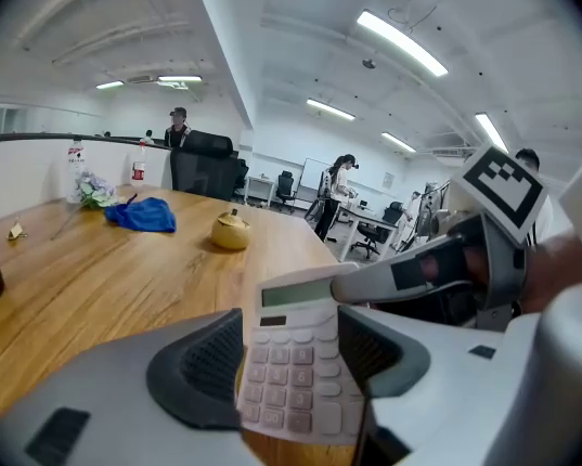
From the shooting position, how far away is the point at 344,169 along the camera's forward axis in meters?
2.161

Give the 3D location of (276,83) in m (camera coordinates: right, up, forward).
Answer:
(-0.325, 3.711, 3.186)

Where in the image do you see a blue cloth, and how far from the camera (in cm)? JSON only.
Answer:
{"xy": [142, 215], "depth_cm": 34.2}

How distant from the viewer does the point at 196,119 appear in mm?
3780

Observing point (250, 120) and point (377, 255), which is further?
point (250, 120)

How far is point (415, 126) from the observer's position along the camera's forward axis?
10.834 ft

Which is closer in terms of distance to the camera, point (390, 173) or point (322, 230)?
point (322, 230)

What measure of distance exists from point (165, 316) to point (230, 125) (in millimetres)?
5293

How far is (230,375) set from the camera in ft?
0.219

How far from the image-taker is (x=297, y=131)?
433.0 centimetres

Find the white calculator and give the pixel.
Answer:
[297, 372]

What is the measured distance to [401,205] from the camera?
2.748 meters

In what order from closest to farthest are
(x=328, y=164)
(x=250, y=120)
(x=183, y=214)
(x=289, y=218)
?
(x=183, y=214) < (x=289, y=218) < (x=250, y=120) < (x=328, y=164)

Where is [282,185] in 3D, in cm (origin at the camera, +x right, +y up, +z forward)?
(-25.4, 139.8, 469.7)

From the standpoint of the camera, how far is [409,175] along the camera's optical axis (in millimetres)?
4903

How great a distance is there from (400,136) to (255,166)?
457.6 cm

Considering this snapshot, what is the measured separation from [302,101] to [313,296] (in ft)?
17.256

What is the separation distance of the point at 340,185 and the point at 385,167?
408.0cm

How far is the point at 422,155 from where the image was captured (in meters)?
4.335
